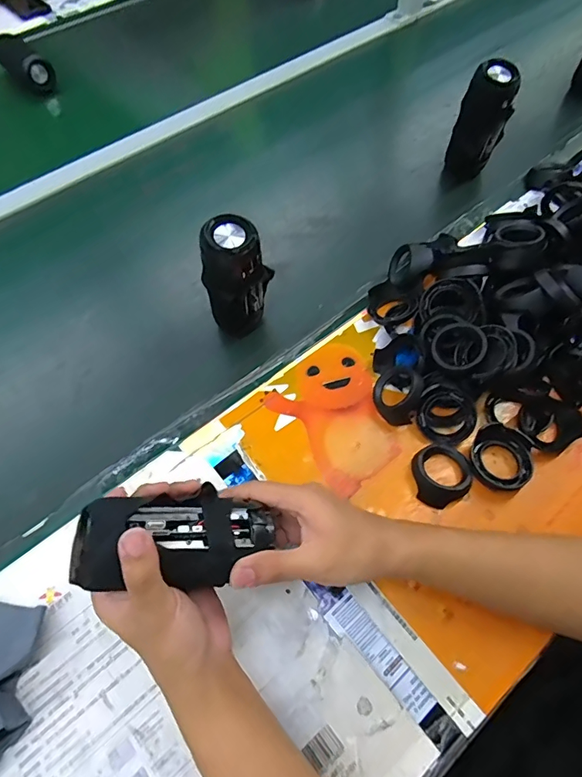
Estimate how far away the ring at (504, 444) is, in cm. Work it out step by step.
Edges: (501, 424), (501, 491)
Physical size ≈ 7.0 cm
Size in pixels = 491 - 424 = 67 px
Focal length ≈ 450 px
Depth = focal length · physical size / size in pixels = 450 · 7.0 / 67 = 47.0 cm
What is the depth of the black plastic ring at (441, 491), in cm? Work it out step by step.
Edges: (442, 444), (442, 509)
Physical size ≈ 6.7 cm
Size in pixels = 509 - 444 = 65 px
Depth = focal length · physical size / size in pixels = 450 · 6.7 / 65 = 46.4 cm
